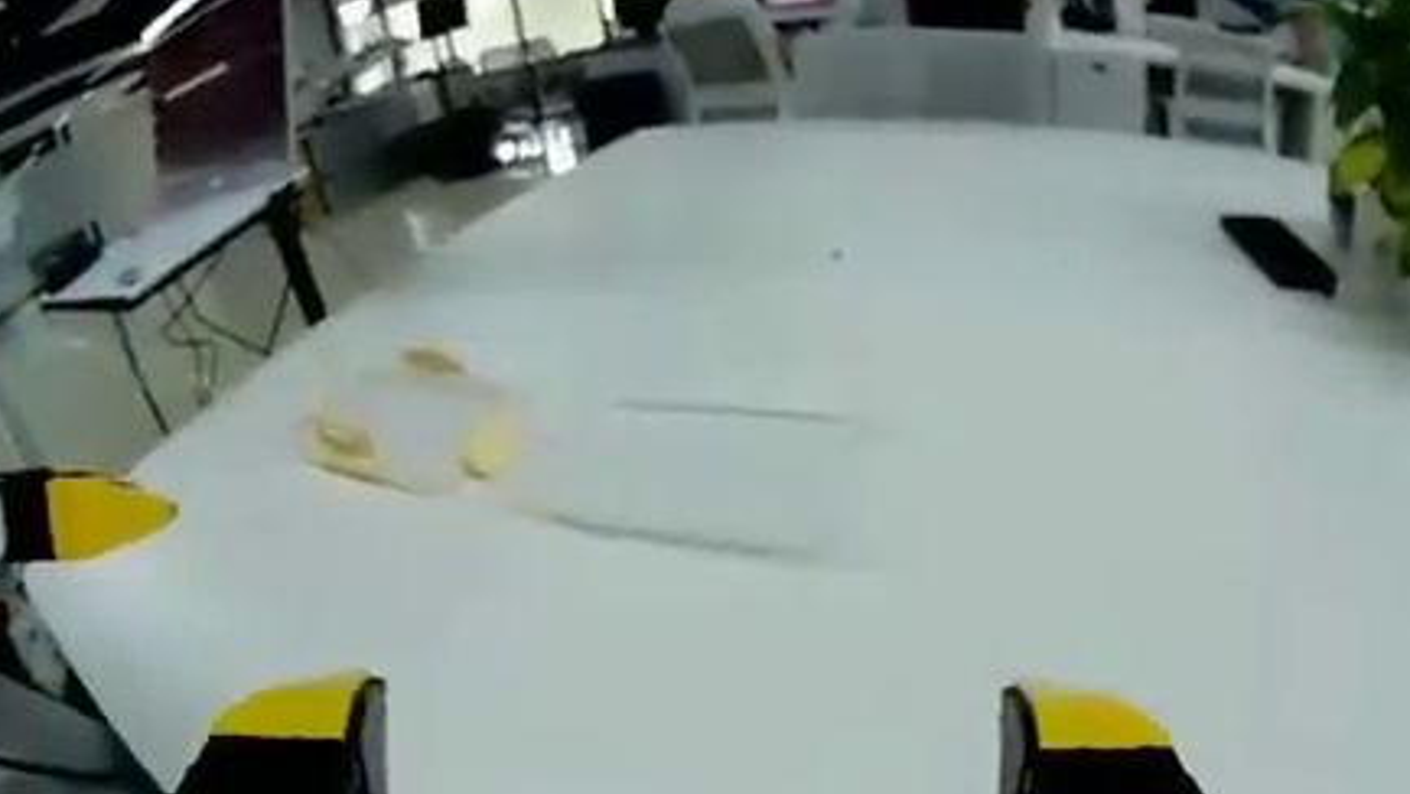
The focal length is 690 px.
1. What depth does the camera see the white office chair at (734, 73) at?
roughly 2.297 meters
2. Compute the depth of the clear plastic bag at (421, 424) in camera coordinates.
roughly 0.444 meters
